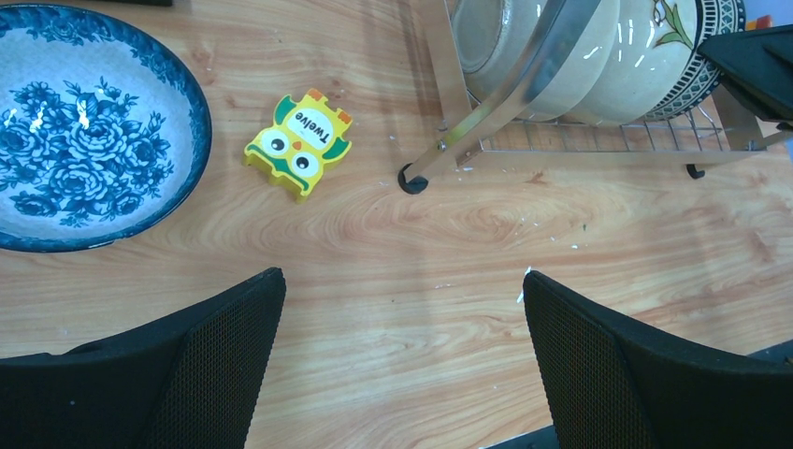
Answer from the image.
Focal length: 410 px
<question>Tell me the gap between the fingertips and the yellow owl block. Roughly is fine.</question>
<answer>about 15 cm</answer>
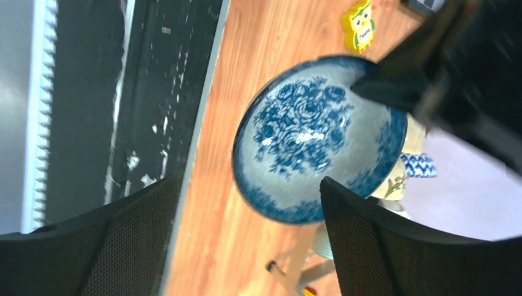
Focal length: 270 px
<question>Tell me the gap between the fingertips and the yellow owl block. Roughly is fine.</question>
<answer>about 36 cm</answer>
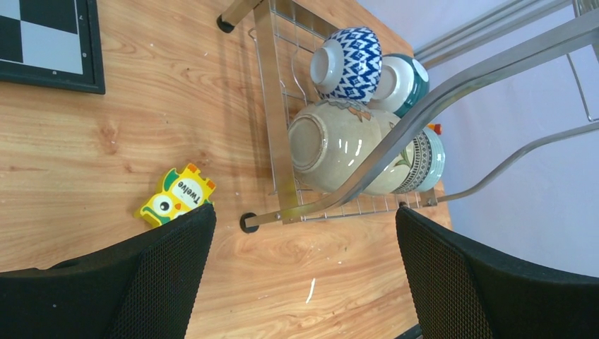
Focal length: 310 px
<question>Tell me the gap between the fingertips and the glossy glazed ceramic bowl at [346, 61]. Roughly is fine.</question>
<answer>about 28 cm</answer>
